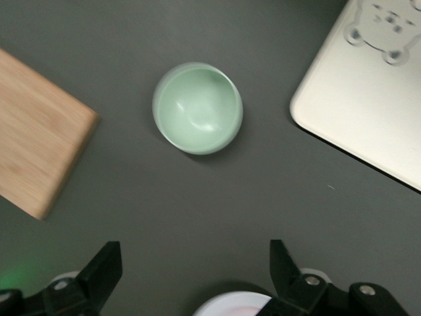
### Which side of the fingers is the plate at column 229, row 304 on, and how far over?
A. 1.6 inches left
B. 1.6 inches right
B

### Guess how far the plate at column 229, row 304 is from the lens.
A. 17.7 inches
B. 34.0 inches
A

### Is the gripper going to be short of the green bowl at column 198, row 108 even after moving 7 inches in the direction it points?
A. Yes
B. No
A

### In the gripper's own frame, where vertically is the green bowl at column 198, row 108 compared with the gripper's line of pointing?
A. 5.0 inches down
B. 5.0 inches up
B

